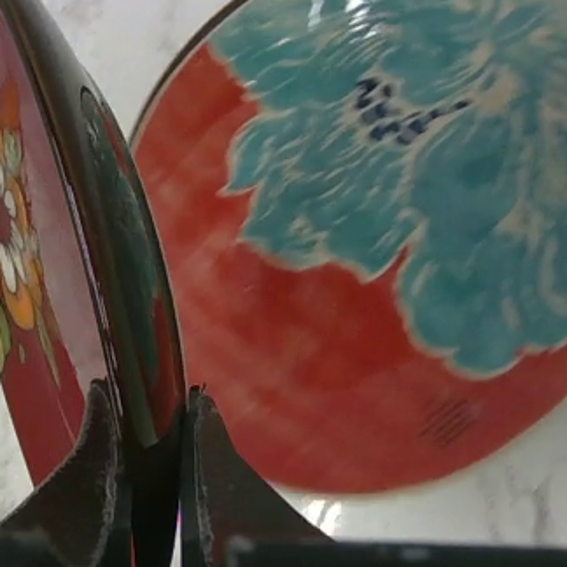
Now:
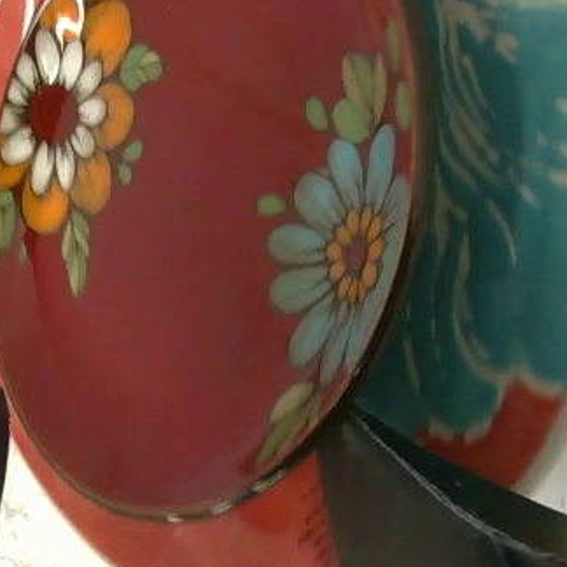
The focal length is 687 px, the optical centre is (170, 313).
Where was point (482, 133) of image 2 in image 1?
out of view
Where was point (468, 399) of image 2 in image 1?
[555, 327]
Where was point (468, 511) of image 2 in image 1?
on the gripper
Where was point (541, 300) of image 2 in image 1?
out of view
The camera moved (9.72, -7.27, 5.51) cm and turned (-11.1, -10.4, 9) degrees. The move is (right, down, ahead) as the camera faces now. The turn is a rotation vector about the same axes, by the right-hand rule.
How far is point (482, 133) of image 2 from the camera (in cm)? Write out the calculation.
Same point in image 1: out of view, so can't triangulate
Depth by eye ≈ 12.5 cm
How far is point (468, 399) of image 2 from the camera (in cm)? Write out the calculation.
Same point in image 1: (555, 327)
Lens distortion: small
Corrected for the turn = (555, 327) rotated by (11.1, 10.4, -9) degrees = (738, 104)
Shift in y = 104 - 399 = -295 px
Pixels from centre = 104 - 313 = -209 px
Depth = (focal length * move down - pixels from centre * move ahead) / shift = (687 * (-7.27) - (-209) * 5.51) / (-295) = (-4994.49 - (-1151.59)) / (-295) = -3842.9 / (-295) = 13.0 cm
